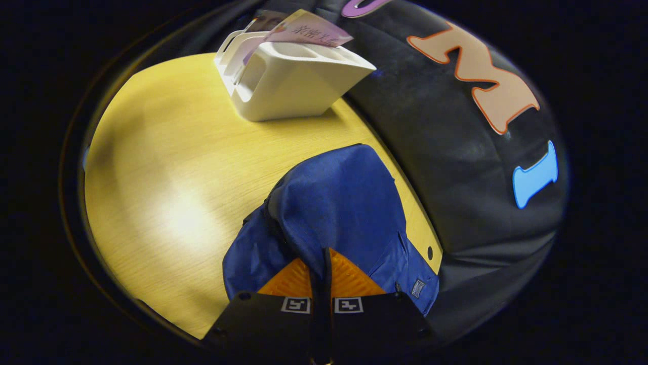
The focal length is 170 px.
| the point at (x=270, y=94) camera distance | 8.4 in. |
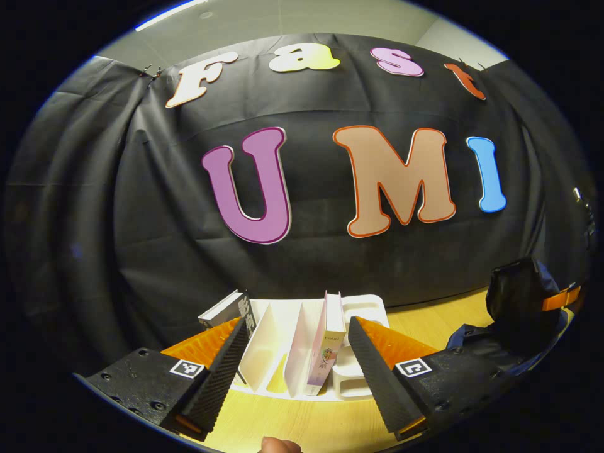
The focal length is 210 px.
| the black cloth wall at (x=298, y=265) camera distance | 22.2 in. |
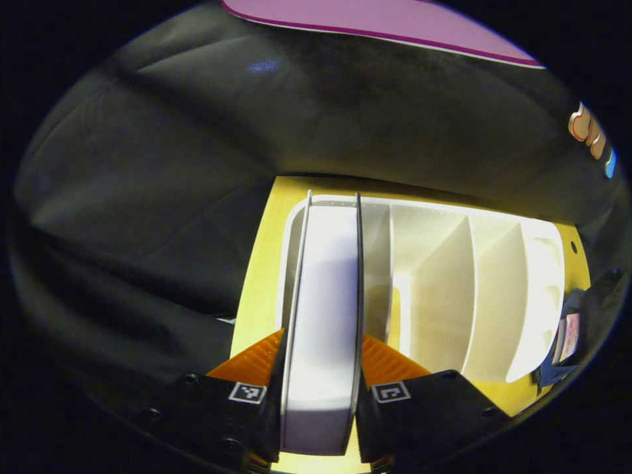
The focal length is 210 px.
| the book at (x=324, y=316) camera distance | 3.9 in. |
